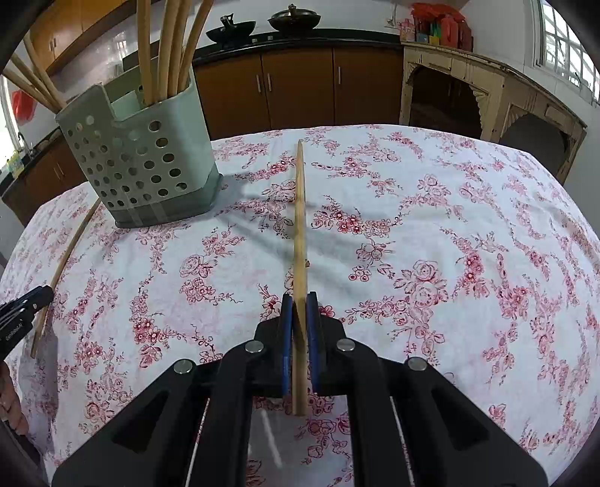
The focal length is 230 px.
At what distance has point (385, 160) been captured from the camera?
0.231m

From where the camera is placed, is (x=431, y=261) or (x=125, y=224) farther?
(x=125, y=224)

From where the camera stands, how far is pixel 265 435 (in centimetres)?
8.3

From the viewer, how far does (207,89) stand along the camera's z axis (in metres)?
1.004

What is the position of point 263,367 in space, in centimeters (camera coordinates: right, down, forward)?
(-1.3, 4.4, 7.3)

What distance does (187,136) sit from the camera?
0.145 m

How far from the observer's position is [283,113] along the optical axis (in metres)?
1.178

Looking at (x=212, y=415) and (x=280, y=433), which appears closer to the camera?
(x=212, y=415)

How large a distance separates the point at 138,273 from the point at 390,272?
18.8 centimetres

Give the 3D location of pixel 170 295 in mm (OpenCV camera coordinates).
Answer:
(-90, 36, 139)

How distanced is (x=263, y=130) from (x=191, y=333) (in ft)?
4.435

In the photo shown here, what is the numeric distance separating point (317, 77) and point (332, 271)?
1.266 metres

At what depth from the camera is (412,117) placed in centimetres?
100.5

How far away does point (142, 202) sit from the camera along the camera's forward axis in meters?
0.170

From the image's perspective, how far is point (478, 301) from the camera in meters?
0.118

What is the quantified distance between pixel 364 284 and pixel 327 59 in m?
1.280

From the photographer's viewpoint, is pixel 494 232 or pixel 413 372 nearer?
pixel 413 372

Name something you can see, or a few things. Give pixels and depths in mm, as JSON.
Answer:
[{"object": "grey perforated holder", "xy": [146, 165], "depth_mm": 146}]
